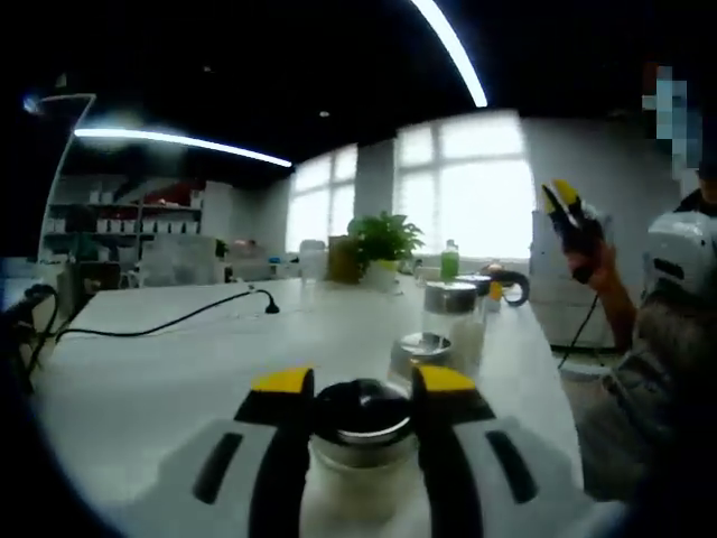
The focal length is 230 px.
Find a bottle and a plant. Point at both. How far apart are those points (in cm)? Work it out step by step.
Bottle: at (449, 257), depth: about 74.5 cm
Plant: at (384, 235), depth: about 106.7 cm
Offset in the image plane: about 22.0 cm
Depth offset = 106.7 - 74.5 = 32.2 cm
Straight-line distance = sqrt(offset in the image plane^2 + depth offset^2) = sqrt(22.0^2 + 32.2^2) = 39.0 cm
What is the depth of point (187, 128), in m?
2.434
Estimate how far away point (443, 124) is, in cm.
247.3
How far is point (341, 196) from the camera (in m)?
3.581
